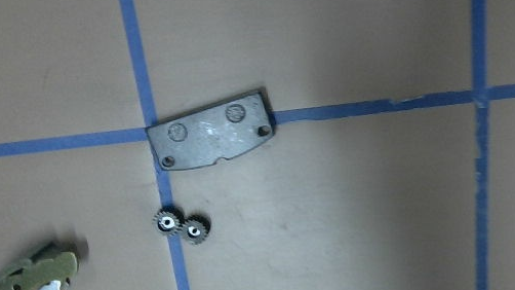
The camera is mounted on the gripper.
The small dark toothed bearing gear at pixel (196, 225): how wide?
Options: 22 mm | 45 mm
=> 22 mm
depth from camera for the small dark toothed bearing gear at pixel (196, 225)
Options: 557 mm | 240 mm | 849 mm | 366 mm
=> 366 mm
